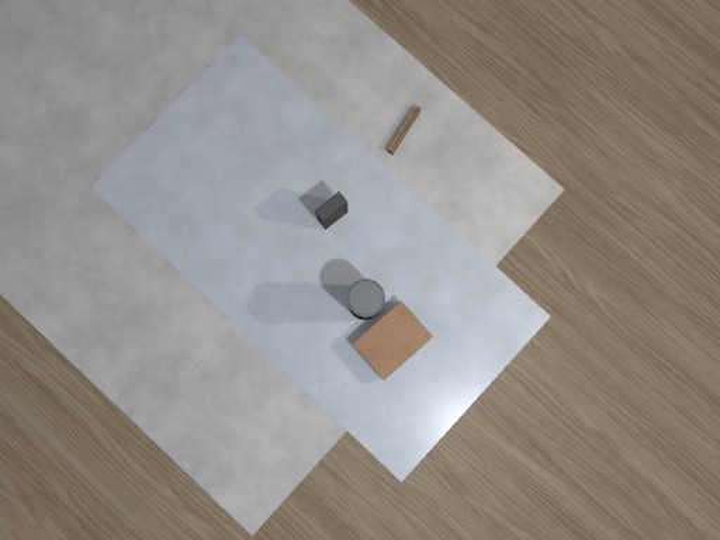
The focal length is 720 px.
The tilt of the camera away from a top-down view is 6°.
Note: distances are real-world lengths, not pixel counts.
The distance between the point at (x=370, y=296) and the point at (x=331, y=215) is 149 millimeters.
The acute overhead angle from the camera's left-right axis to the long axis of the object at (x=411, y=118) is 58°.
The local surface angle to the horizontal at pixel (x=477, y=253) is 1°.
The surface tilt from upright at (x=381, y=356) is 90°.
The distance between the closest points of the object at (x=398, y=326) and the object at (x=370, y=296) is 7 millimeters.
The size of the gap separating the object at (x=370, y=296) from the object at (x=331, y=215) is 105 millimeters.
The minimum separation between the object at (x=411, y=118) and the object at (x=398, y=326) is 234 millimeters.
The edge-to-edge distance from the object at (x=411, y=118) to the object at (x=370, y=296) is 214 millimeters.
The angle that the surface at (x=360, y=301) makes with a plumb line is 89°.
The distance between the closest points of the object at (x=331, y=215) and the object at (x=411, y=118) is 111 millimeters.
